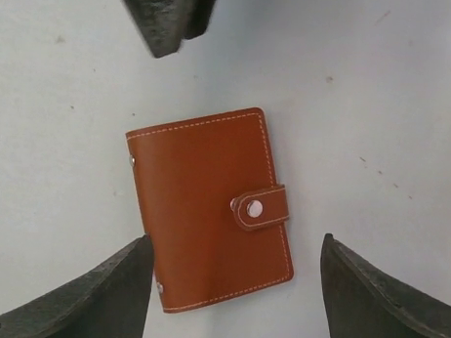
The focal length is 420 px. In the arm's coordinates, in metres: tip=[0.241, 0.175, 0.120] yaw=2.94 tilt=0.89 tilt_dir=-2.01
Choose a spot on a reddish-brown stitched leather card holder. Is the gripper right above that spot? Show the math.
Reddish-brown stitched leather card holder: pixel (211, 194)
Where the gripper would land: (191, 225)
Gap right in the image: about 0.011 m
Gap up in the image: about 0.017 m
Image right, in the arm's axes = (cos(yaw), sin(yaw)) = (cos(2.94), sin(2.94)) = (-0.980, 0.200)
Image up, in the arm's axes = (-sin(yaw), cos(yaw)) = (-0.200, -0.980)
Move = gap right * image right + gap up * image up = 0.011 * (-0.980, 0.200) + 0.017 * (-0.200, -0.980) = (-0.014, -0.014) m
Target = tip + move = (0.241, 0.175) + (-0.014, -0.014) = (0.227, 0.161) m
Length of the move = sqrt((-0.014)^2 + (-0.014)^2) = 0.01980 m
Lined up (within 0.02 m)? 0.01980 < 0.02, so yes
